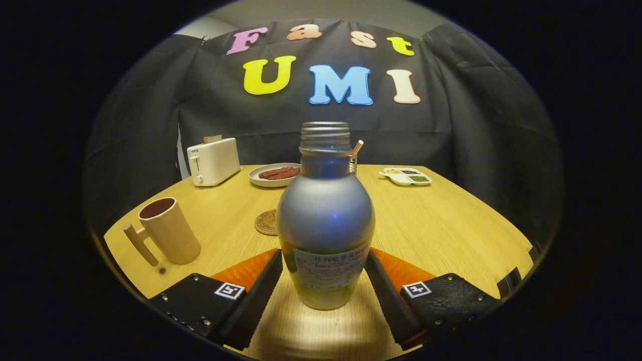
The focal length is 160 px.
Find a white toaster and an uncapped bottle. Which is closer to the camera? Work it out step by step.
White toaster: pixel (213, 161), depth ≈ 48.0 cm
Uncapped bottle: pixel (325, 215), depth ≈ 8.4 cm
Depths: 8.4 < 48.0
Closer: uncapped bottle
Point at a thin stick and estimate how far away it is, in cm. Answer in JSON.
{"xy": [356, 148], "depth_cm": 38.3}
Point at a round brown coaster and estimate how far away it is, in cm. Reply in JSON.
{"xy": [266, 223], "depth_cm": 28.7}
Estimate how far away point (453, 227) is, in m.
0.234
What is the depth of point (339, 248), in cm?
8.6
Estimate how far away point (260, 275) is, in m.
0.093
